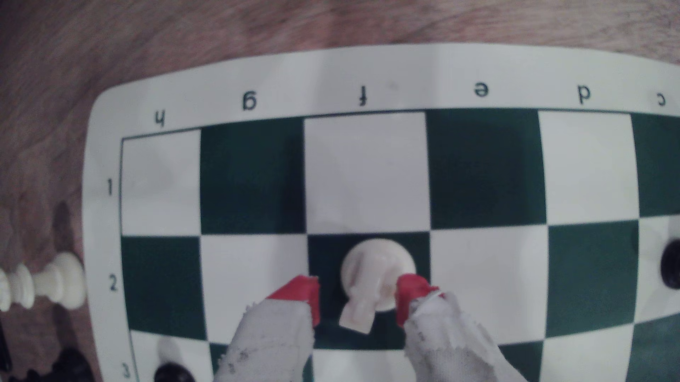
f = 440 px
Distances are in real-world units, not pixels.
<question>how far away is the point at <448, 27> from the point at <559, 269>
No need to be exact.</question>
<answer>Roughly 9 centimeters.</answer>
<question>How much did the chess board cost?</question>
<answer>The photo can't tell.</answer>
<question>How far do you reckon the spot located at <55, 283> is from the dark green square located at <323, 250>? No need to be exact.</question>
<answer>Roughly 11 centimeters.</answer>
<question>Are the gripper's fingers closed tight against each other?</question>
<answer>No, they are apart, with a white chess piece between them.</answer>
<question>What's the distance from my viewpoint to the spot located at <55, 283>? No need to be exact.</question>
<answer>Roughly 13 centimeters.</answer>
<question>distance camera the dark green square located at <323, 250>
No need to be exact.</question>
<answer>Roughly 13 centimeters.</answer>
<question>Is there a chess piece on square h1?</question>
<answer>No, square h1 is empty.</answer>
